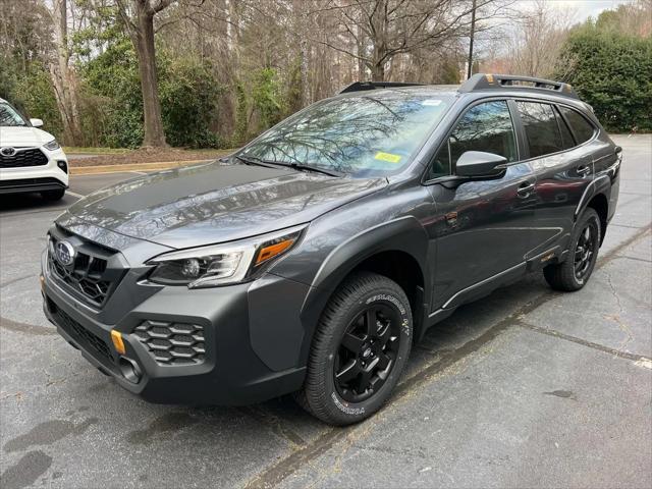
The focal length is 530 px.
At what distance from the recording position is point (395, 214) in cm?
267

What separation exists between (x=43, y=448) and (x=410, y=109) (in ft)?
9.13

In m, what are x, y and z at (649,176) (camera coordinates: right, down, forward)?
(7.62, -1.60, 12.45)

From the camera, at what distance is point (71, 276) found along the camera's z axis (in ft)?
8.23

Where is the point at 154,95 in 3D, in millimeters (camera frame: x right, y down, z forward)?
(-4928, -4285, 15172)

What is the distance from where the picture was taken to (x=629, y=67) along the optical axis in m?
29.7

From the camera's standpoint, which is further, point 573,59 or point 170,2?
point 573,59

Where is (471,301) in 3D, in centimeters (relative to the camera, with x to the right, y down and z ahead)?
(93, 36, 340)

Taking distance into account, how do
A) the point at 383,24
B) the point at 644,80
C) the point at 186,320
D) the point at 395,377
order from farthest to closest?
1. the point at 644,80
2. the point at 383,24
3. the point at 395,377
4. the point at 186,320

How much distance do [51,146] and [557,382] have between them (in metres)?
7.54

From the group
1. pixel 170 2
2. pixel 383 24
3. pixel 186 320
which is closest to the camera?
pixel 186 320

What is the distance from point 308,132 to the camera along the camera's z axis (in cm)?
361

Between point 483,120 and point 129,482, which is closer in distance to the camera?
point 129,482

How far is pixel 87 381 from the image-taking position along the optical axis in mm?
3119

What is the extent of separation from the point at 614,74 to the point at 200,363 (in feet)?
113

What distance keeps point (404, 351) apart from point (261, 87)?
22.7 metres

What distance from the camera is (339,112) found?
12.1 ft

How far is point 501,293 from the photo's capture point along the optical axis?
467 cm

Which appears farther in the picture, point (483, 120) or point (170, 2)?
point (170, 2)

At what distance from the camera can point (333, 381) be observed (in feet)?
8.24

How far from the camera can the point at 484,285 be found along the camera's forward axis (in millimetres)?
3410

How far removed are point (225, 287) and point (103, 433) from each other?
46.5 inches

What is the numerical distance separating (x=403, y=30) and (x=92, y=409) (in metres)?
18.4
